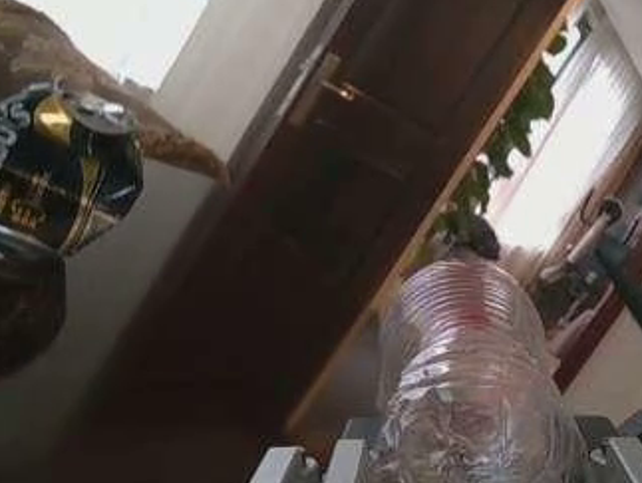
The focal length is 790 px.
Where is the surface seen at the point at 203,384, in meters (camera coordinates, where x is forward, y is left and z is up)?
(0.509, 0.073, -0.091)

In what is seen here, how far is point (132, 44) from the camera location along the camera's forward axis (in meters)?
3.038

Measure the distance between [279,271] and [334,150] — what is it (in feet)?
5.407

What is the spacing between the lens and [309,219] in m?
2.528

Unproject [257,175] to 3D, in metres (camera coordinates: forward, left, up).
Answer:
(2.333, 0.178, 0.190)

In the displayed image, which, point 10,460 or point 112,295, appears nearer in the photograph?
point 10,460

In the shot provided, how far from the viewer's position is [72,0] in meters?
2.774

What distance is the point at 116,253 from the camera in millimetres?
609

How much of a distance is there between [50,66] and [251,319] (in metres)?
1.034

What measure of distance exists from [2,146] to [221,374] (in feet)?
0.631

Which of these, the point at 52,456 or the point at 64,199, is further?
the point at 64,199

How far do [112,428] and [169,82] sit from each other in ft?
7.468

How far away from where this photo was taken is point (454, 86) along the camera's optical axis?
8.391 ft

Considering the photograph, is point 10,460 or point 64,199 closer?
point 10,460

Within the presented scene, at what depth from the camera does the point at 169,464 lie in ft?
1.359

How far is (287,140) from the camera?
2317 millimetres

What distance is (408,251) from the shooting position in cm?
284.9

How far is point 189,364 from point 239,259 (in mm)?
255

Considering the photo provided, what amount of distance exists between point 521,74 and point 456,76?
12.55 inches

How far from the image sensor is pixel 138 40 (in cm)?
305.0

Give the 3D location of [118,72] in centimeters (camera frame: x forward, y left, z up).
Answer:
(302.8, 73.5, 62.2)
